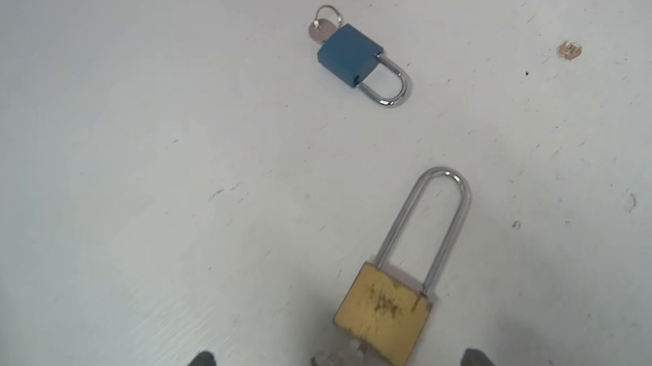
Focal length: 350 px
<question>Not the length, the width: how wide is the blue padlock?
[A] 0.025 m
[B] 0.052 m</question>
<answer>[A]</answer>
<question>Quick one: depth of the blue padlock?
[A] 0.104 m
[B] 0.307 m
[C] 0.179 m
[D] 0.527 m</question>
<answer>[C]</answer>
